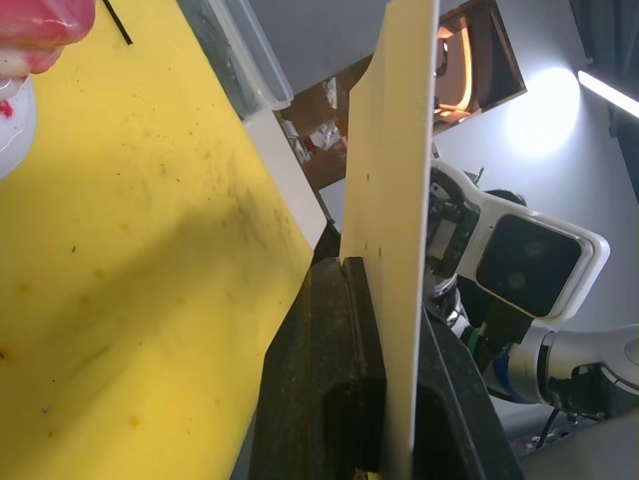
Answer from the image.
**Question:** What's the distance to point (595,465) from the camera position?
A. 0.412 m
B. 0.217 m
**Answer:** B

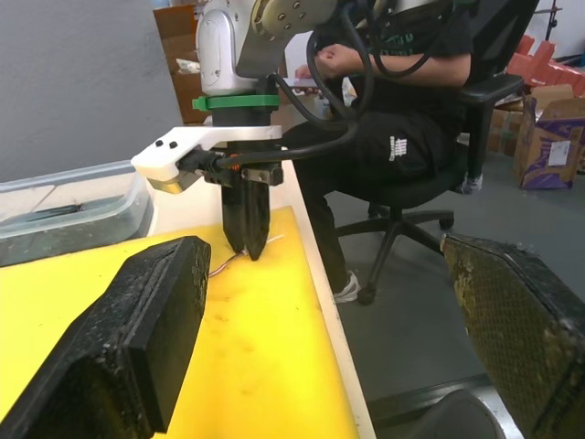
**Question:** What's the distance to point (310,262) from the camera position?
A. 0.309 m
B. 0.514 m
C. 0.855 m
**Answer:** A

